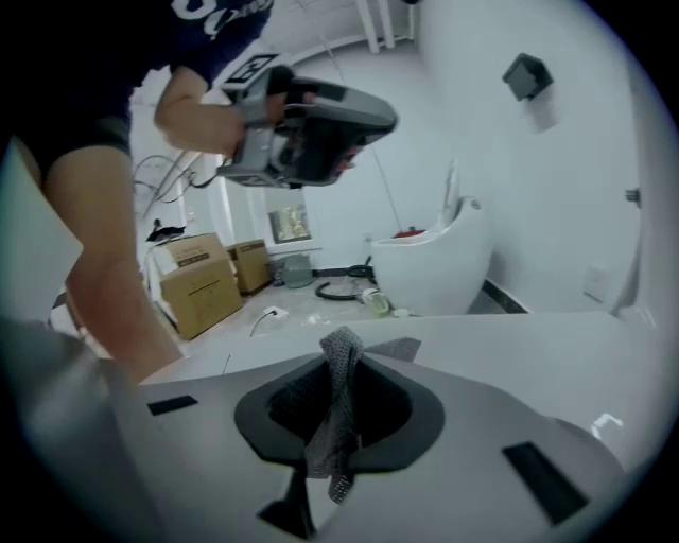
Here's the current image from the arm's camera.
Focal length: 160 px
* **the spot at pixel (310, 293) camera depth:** 147.9 cm
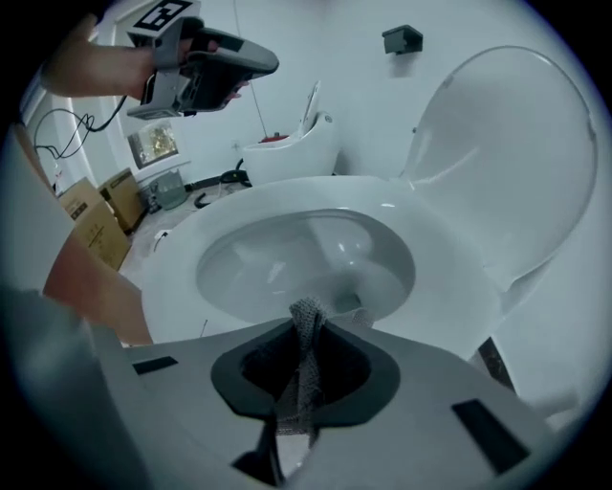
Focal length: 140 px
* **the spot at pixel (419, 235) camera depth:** 22.5 cm
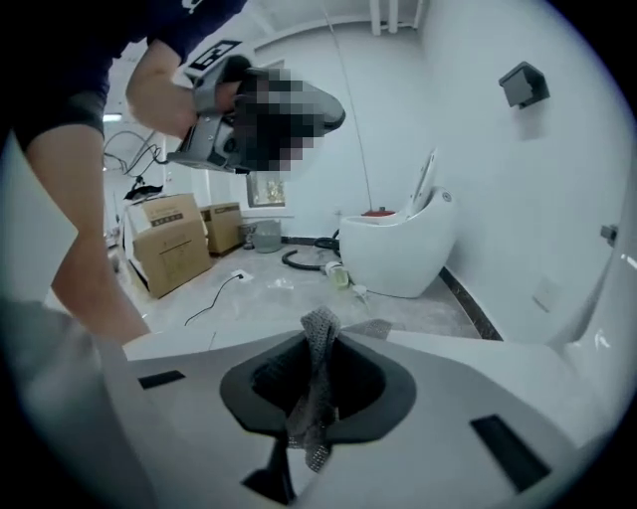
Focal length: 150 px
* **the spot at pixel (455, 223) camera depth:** 60.1 cm
